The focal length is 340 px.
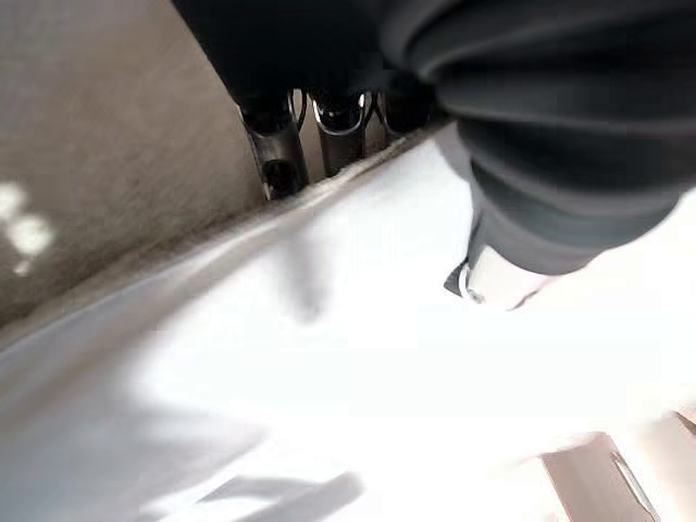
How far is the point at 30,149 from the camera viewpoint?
14.2cm

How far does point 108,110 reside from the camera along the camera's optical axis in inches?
5.64

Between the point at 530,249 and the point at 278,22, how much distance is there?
0.251 feet

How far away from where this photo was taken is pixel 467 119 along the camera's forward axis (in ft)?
0.241

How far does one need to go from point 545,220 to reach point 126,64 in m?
0.165

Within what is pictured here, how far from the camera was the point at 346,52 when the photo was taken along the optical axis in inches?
2.72

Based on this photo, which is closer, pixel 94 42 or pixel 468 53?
pixel 468 53

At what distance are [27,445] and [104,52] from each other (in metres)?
0.149

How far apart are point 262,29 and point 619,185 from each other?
0.073 metres

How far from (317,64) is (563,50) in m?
0.048

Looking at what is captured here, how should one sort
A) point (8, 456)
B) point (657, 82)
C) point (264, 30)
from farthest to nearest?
point (8, 456), point (264, 30), point (657, 82)

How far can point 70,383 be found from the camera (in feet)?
0.384

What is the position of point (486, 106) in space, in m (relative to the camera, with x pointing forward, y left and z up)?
(0.062, -0.024, 0.032)

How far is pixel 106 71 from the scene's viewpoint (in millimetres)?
136

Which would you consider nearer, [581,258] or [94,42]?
[581,258]

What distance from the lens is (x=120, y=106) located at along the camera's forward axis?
144mm

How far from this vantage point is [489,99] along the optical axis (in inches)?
2.38

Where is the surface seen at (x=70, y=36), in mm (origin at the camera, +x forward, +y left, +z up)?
(127, 108, 92)

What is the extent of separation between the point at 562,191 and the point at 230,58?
0.075 m

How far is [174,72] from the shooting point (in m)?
0.142

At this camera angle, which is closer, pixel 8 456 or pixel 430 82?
pixel 430 82

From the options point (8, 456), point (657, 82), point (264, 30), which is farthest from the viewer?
point (8, 456)

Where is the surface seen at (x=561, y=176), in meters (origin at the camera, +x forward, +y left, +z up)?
(0.064, -0.038, 0.019)
